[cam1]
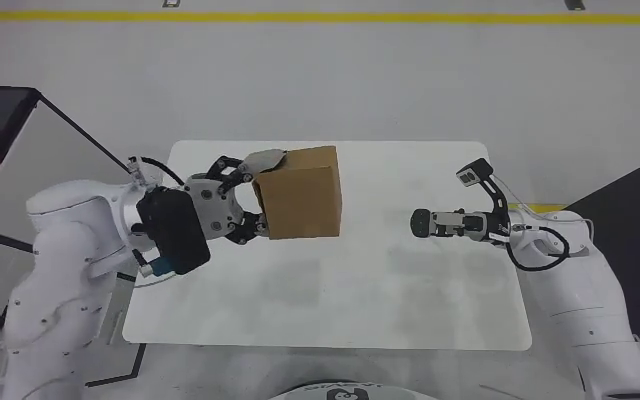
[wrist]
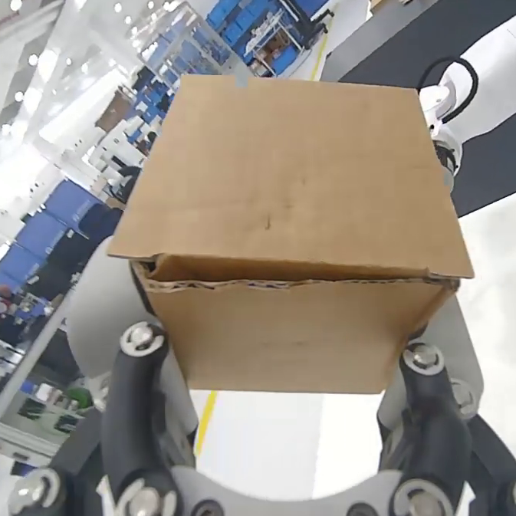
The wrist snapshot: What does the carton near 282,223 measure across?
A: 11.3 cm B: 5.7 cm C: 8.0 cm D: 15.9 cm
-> C
